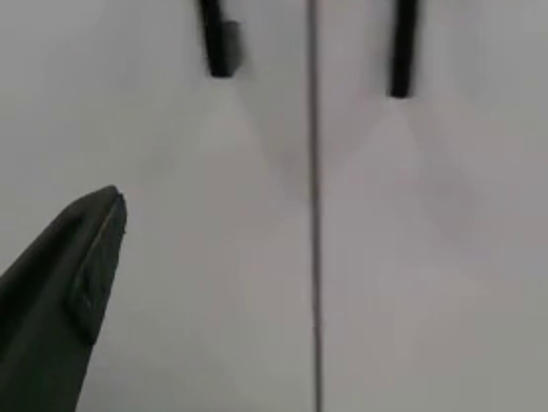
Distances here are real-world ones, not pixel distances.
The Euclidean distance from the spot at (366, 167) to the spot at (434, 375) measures 0.19 m.
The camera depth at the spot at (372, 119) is 0.33 m.
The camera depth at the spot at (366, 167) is 0.35 m.
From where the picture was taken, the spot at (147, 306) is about 0.46 m away.
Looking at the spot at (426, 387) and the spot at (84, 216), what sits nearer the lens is the spot at (84, 216).
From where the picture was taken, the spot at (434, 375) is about 0.46 m away.
